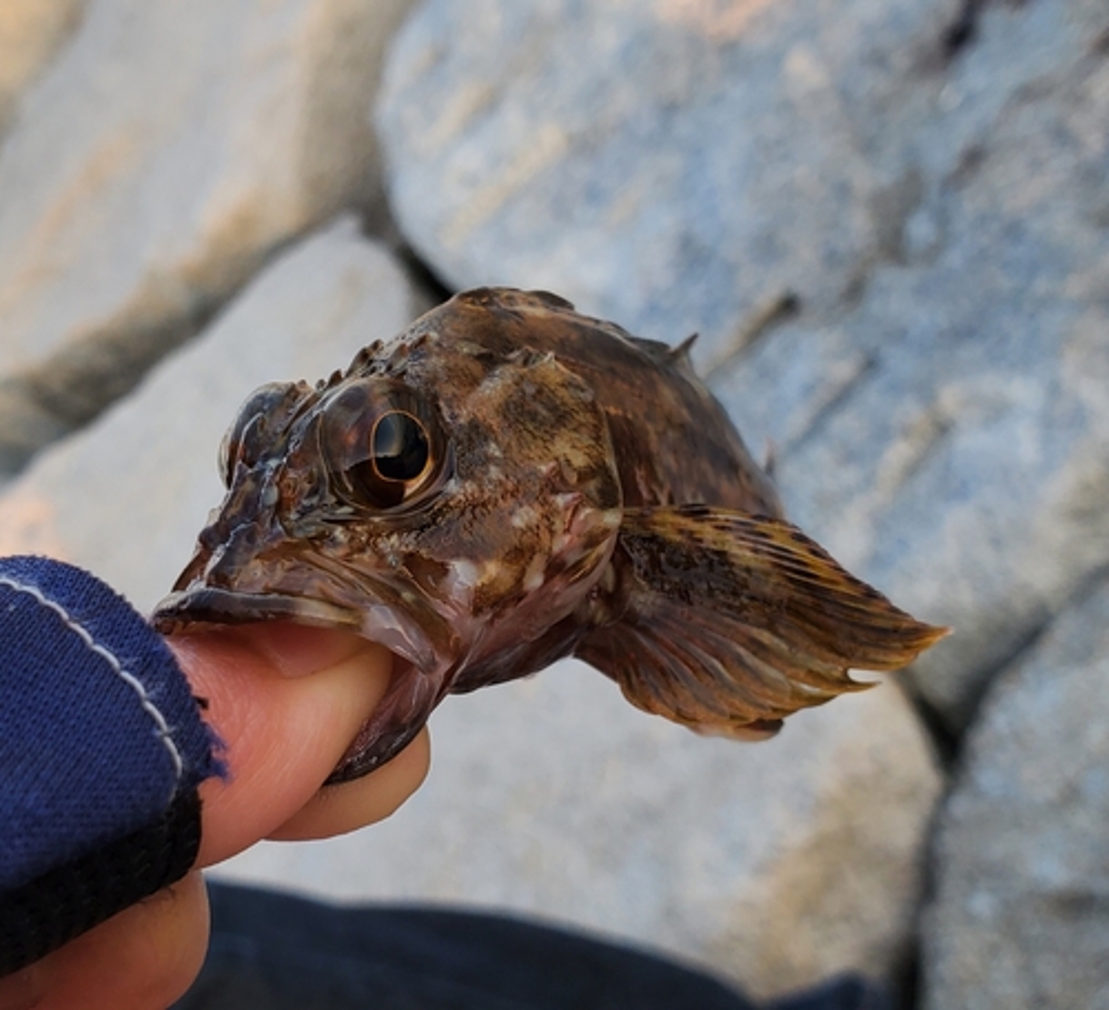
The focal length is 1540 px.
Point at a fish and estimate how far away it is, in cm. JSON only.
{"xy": [533, 529], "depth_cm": 16.6}
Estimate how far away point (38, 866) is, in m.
0.140
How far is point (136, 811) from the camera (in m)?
0.145
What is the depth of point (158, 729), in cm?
14.6
